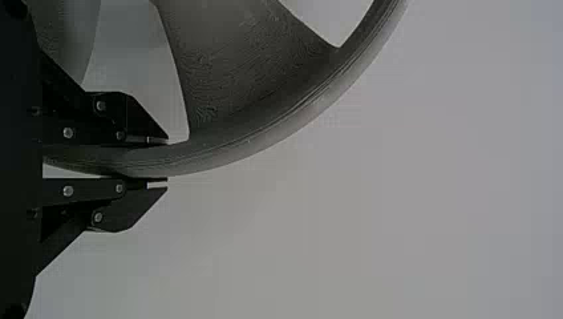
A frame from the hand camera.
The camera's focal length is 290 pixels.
<question>By what amount is pixel (190, 258) deeper than pixel (258, 128)? I need it in cm. Round it. Just the number.</question>
<answer>12</answer>
<question>How far off is pixel (316, 120) from whoever took this picture? I need it in cm. Round it. Just the number.</question>
<answer>24</answer>
<question>Depth-wise, pixel (237, 226) or the wheel seen at (239, 85): which comes first?</question>
<answer>wheel seen at (239, 85)</answer>
<question>Measure the straight-line distance from the wheel seen at (239, 85) to pixel (237, 226). I need it in cm. Round it. Just the number.</question>
<answer>14</answer>
